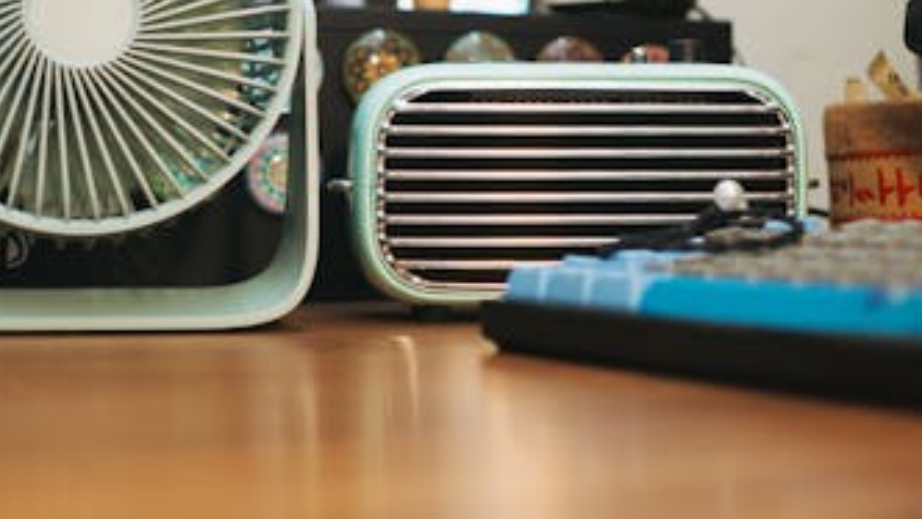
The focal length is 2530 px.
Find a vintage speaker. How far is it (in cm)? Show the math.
Pixel: (551, 165)
Edges: (351, 198), (801, 126)
Apparent size = sqrt((801 - 351)^2 + (198 - 126)^2) = 456 px
Actual size: about 18.2 cm
Distance = focal length * actual size / apparent size = 2530 * 18.2 / 456 = 101.0 cm
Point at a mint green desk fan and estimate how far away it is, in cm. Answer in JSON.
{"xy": [76, 59], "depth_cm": 94.7}
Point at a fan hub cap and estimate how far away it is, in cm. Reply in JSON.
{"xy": [81, 12], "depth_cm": 94.7}
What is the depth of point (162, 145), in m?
0.962
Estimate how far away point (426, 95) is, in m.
1.004
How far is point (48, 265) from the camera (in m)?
1.081
